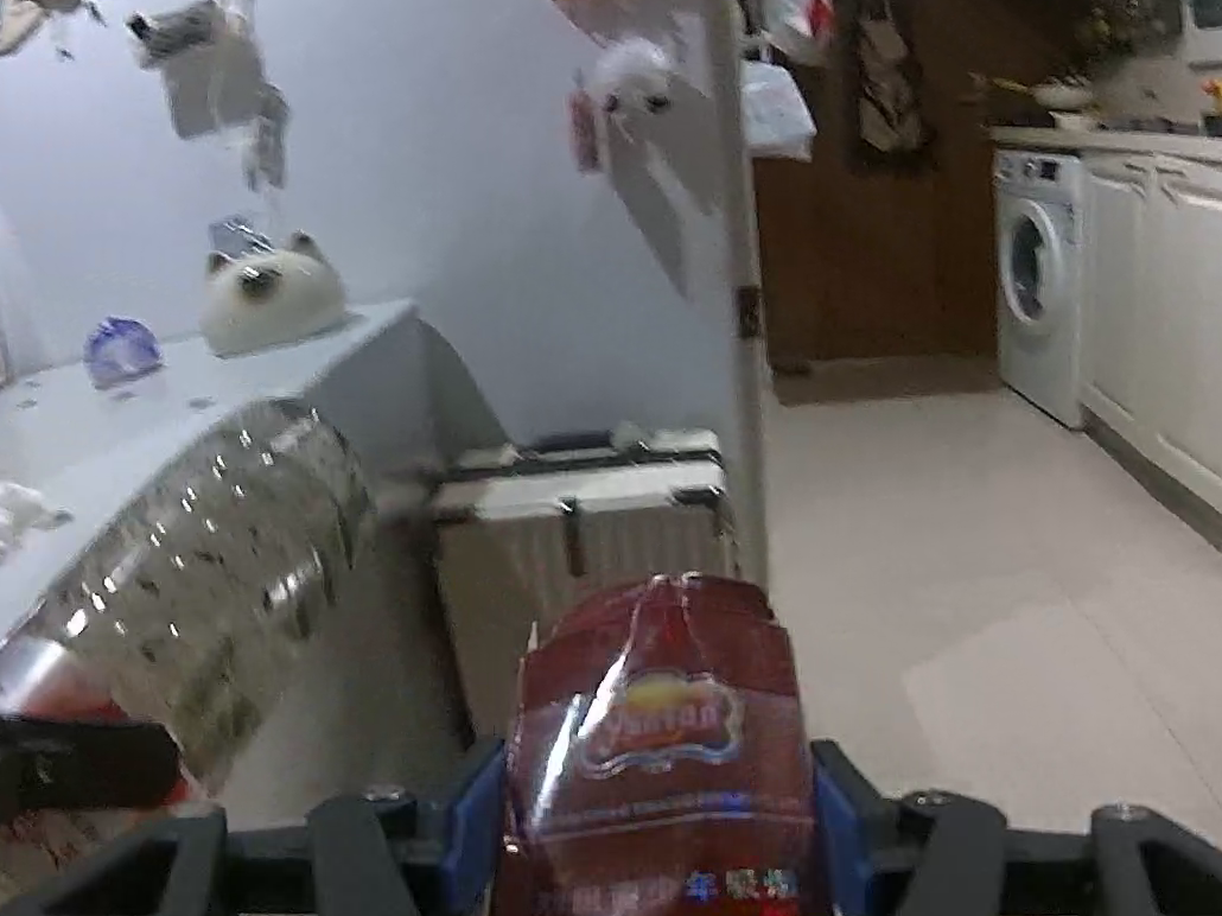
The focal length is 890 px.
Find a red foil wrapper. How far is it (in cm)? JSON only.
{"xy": [661, 865], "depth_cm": 10.7}
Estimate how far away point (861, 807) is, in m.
0.10
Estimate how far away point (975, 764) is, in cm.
128.1
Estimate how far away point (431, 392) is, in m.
1.08
